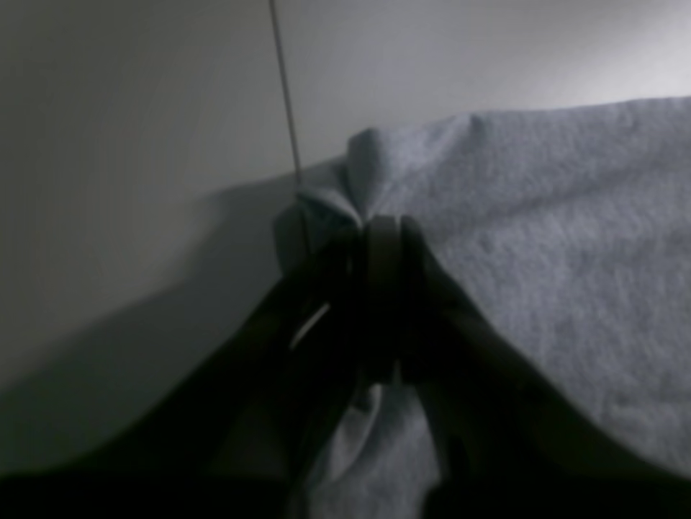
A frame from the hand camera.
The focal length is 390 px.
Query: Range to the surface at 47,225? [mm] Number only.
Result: 113
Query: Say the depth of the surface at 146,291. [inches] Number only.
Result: 4.7
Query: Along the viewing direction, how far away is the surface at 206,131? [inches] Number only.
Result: 4.8
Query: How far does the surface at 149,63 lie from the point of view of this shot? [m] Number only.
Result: 0.118
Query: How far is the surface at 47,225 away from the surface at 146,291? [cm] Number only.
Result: 3.1
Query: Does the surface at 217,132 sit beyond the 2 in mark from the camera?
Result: yes
